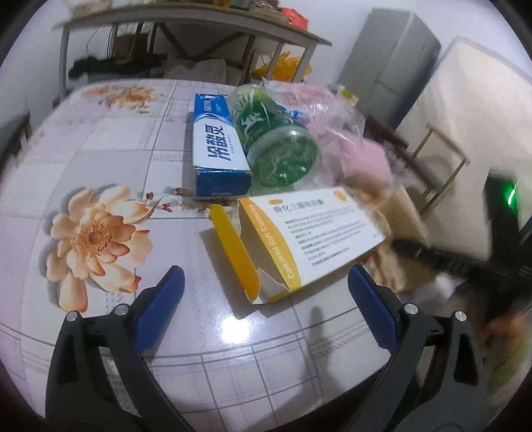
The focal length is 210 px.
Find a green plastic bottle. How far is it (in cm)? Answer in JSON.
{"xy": [279, 147], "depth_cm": 16.1}
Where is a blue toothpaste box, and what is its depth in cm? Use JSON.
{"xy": [222, 174], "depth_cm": 15.0}
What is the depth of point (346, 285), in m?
0.154
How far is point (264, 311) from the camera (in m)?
0.120
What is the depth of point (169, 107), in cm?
27.9
